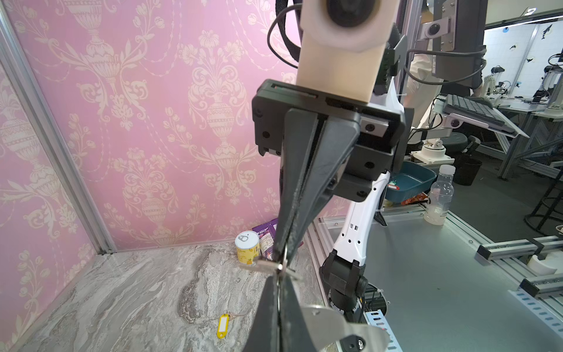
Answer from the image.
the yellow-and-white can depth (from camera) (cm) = 61
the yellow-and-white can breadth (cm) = 7
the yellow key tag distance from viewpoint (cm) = 47
